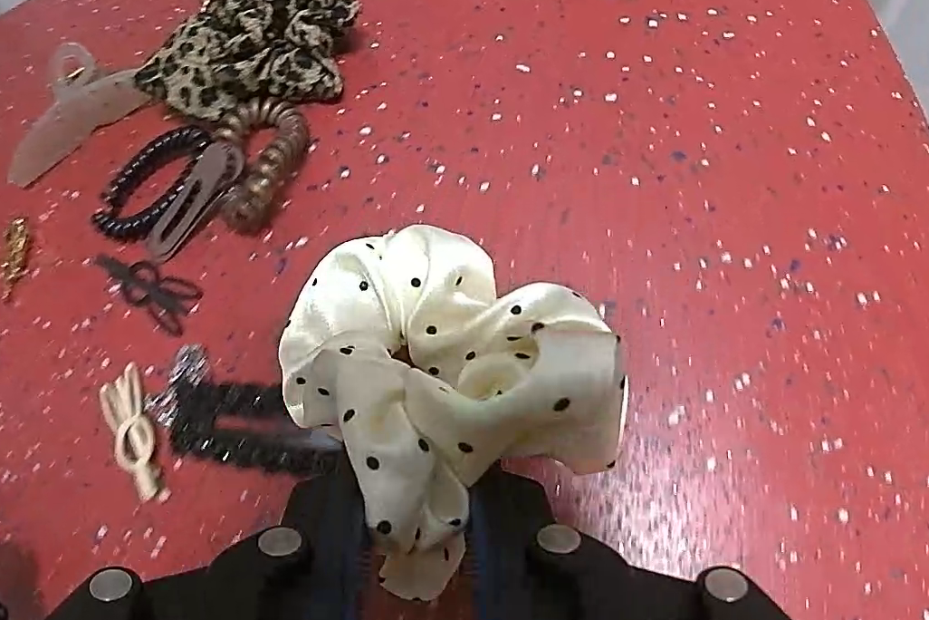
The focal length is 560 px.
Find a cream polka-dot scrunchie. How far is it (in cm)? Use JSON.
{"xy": [447, 347], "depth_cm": 11.6}
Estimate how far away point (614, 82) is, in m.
0.198
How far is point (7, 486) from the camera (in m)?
0.198
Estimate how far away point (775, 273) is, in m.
0.163
